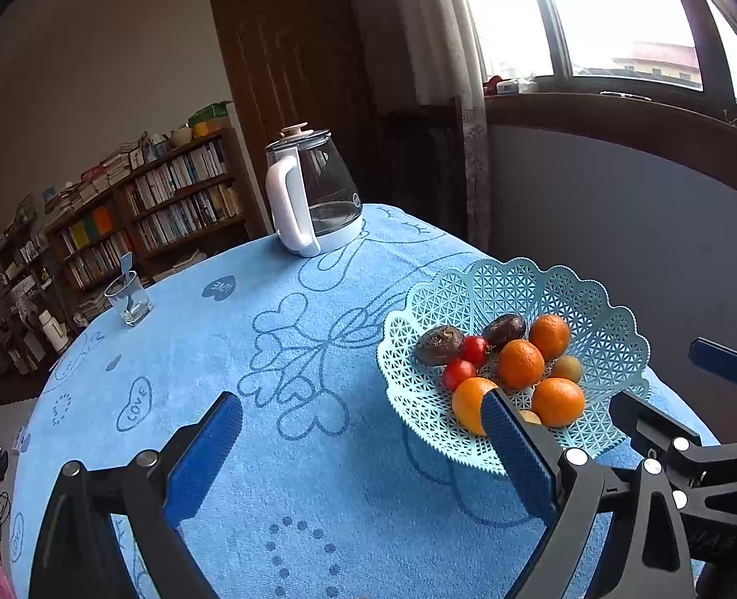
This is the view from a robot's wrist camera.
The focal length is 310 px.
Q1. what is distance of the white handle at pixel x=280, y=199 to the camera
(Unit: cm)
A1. Around 38.0 cm.

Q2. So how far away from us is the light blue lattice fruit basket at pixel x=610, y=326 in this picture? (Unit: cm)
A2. Around 20.5 cm.

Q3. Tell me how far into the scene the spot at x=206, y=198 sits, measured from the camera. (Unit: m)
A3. Around 1.578 m.

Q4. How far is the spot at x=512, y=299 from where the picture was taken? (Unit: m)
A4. Around 0.281 m.

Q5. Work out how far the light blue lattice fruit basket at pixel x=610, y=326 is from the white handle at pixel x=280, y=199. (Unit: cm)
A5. Around 40.0 cm.

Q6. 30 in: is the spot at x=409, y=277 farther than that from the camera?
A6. No.

